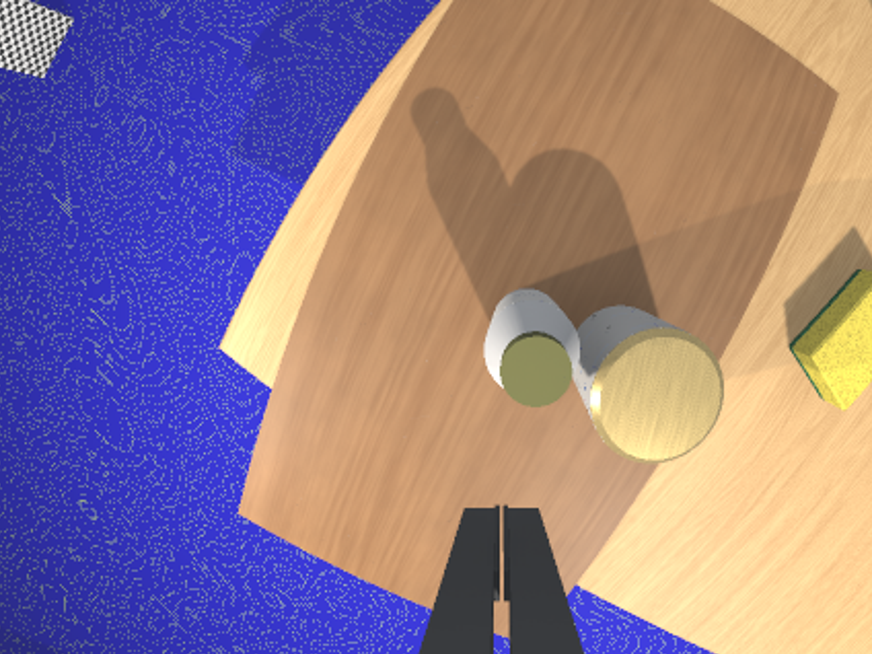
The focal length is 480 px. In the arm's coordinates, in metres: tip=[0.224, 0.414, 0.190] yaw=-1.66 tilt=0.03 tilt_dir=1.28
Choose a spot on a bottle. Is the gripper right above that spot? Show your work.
Bottle: pixel (531, 356)
Spot straight below the gripper: (507, 386)
Gap right in the image ~ 0.010 m
Gap up in the image ~ 0.013 m
Image right, in the arm's axes = (cos(yaw), sin(yaw)) = (cos(-1.66), sin(-1.66)) = (-0.089, -0.996)
Image up, in the arm's axes = (-sin(yaw), cos(yaw)) = (0.996, -0.089)
Move = gap right * image right + gap up * image up = 0.010 * (-0.089, -0.996) + 0.013 * (0.996, -0.089) = (0.012, -0.011) m
Goal = tip + move = (0.224, 0.414) + (0.012, -0.011) = (0.236, 0.403) m
Length of the move = sqrt(0.012**2 + (-0.011)**2) = 0.016 m
Lined up (within 0.02 m)? 0.016 < 0.02, so yes
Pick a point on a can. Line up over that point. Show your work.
Can: pixel (646, 385)
Spot straight below the gripper: (507, 386)
Gap right in the image ~ 0.069 m
Gap up in the image ~ -0.009 m
Image right, in the arm's axes = (cos(yaw), sin(yaw)) = (cos(-1.66), sin(-1.66)) = (-0.089, -0.996)
Image up, in the arm's axes = (-sin(yaw), cos(yaw)) = (0.996, -0.089)
Move = gap right * image right + gap up * image up = 0.069 * (-0.089, -0.996) + (-0.009) * (0.996, -0.089) = (-0.015, -0.068) m
Goal = tip + move = (0.224, 0.414) + (-0.015, -0.068) = (0.209, 0.346) m
Length of the move = sqrt((-0.015)**2 + (-0.068)**2) = 0.070 m
Already lined up (within 0.02 m)? 0.070 >= 0.02, so no
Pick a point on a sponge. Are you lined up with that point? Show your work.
Sponge: pixel (852, 338)
Spot straight below the gripper: (507, 386)
Gap right in the image ~ 0.261 m
Gap up in the image ~ 0.007 m
Image right, in the arm's axes = (cos(yaw), sin(yaw)) = (cos(-1.66), sin(-1.66)) = (-0.089, -0.996)
Image up, in the arm's axes = (-sin(yaw), cos(yaw)) = (0.996, -0.089)
Move = gap right * image right + gap up * image up = 0.261 * (-0.089, -0.996) + 0.007 * (0.996, -0.089) = (-0.016, -0.261) m
Goal = tip + move = (0.224, 0.414) + (-0.016, -0.261) = (0.208, 0.153) m
Length of the move = sqrt((-0.016)**2 + (-0.261)**2) = 0.261 m
Lined up (within 0.02 m)? 0.261 >= 0.02, so no
